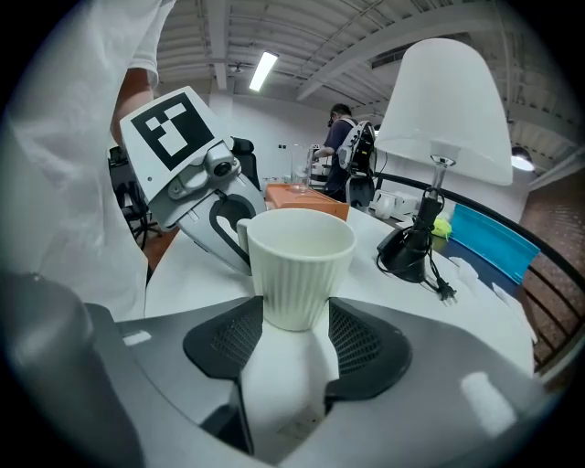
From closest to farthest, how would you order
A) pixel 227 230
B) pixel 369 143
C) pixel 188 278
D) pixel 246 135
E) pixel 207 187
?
pixel 207 187 → pixel 188 278 → pixel 227 230 → pixel 369 143 → pixel 246 135

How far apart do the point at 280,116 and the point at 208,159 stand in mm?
4229

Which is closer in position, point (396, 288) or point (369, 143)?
point (396, 288)

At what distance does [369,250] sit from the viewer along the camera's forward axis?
0.882 ft

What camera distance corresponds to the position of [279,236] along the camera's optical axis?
5.65 inches

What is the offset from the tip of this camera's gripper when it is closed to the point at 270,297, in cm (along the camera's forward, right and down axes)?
(0.6, -1.4, 0.6)

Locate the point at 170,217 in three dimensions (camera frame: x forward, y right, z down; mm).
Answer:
(99, -110, -11)

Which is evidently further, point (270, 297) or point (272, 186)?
point (272, 186)

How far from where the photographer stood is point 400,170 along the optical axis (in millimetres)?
4034

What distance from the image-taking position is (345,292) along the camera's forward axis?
0.170m

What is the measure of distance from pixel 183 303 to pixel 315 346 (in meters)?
0.155

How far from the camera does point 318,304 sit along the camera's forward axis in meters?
0.111

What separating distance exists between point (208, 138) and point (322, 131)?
14.981ft

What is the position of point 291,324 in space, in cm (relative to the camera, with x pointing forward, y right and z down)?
(11.0, -0.3, 8.5)

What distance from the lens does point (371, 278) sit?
0.196 metres

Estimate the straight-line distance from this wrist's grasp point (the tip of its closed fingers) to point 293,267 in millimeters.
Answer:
29

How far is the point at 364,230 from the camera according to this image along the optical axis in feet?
1.178

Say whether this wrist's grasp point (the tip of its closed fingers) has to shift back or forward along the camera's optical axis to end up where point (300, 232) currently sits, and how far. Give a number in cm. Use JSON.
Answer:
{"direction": "forward", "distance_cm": 4.4}

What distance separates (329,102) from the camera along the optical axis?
9.999 ft

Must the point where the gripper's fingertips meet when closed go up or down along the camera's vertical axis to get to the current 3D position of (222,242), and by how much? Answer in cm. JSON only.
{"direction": "up", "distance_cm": 4.0}

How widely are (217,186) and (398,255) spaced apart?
294 millimetres

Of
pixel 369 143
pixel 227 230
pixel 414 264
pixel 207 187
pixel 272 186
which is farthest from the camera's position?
pixel 369 143

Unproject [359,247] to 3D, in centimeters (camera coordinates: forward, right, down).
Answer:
(27.9, 14.0, 3.7)

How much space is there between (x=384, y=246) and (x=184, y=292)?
0.315 m

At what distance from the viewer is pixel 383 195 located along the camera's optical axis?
1.533 ft

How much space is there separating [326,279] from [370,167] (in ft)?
3.830

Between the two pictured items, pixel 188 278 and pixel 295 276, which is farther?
pixel 188 278
